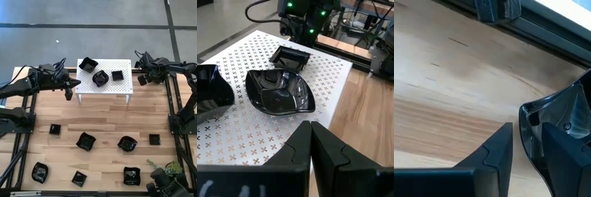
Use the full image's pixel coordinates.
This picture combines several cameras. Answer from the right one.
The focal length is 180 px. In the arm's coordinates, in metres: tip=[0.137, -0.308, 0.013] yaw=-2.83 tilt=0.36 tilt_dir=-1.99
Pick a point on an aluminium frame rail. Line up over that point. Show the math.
Aluminium frame rail: pixel (554, 33)
Spot straight below the gripper: (526, 125)
Gap right in the image ≈ 0.020 m
Gap up in the image ≈ 0.061 m
Image right, in the arm's axes = (cos(yaw), sin(yaw)) = (cos(-2.83), sin(-2.83)) = (-0.952, -0.307)
Image up, in the arm's axes = (-sin(yaw), cos(yaw)) = (0.307, -0.952)
Move = gap right × image right + gap up × image up = 0.020 × (-0.952, -0.307) + 0.061 × (0.307, -0.952) = (0.000, -0.064) m
Goal = tip + move = (0.137, -0.308) + (0.000, -0.064) = (0.137, -0.372) m
Distance to move = √(0.000² + (-0.064)²) = 0.064 m
Lined up already (within 0.02 m)? 0.064 ≥ 0.02, so no
